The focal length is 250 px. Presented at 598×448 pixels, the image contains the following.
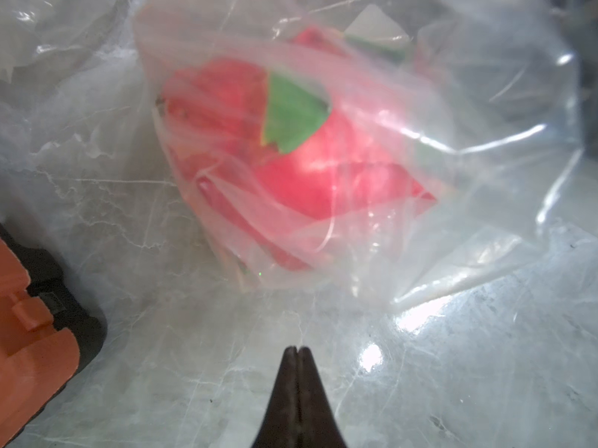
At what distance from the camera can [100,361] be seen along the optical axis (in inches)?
7.69

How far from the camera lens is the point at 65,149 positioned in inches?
7.64

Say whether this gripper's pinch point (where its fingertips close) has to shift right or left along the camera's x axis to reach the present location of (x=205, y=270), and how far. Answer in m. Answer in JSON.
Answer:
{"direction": "left", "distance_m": 0.069}

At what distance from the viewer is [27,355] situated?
5.49 inches

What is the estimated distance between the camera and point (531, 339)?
16.7cm

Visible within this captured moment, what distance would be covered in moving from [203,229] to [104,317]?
10.4 cm

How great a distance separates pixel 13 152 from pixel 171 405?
226 mm

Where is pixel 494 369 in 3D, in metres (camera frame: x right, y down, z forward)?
(0.130, 0.091, 0.169)

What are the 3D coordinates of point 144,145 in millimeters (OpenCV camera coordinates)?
(-117, -56, 188)

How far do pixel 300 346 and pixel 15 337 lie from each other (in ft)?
0.57

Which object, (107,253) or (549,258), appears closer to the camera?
(549,258)

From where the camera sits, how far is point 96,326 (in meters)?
0.19

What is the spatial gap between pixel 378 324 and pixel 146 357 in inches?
6.90

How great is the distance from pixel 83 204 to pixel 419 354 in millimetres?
270

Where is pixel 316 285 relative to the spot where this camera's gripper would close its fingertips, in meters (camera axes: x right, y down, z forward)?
(0.013, -0.009, 0.083)

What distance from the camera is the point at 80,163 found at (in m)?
0.19

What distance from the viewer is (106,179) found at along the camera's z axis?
19.2 cm

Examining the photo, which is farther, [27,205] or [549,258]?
[27,205]

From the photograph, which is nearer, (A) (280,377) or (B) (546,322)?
(A) (280,377)

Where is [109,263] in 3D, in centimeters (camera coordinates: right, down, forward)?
(-14.7, 2.9, 19.3)

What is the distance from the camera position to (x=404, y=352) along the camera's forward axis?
174 millimetres

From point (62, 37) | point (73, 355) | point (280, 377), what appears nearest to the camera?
point (280, 377)

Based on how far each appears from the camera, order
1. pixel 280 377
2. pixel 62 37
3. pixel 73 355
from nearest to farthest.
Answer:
pixel 280 377 < pixel 73 355 < pixel 62 37

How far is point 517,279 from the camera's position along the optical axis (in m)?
0.17

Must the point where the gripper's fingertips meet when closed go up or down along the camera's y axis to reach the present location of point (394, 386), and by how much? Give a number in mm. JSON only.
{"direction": "down", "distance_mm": 56}

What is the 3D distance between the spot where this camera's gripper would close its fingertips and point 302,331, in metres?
0.09

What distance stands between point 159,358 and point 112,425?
65 mm
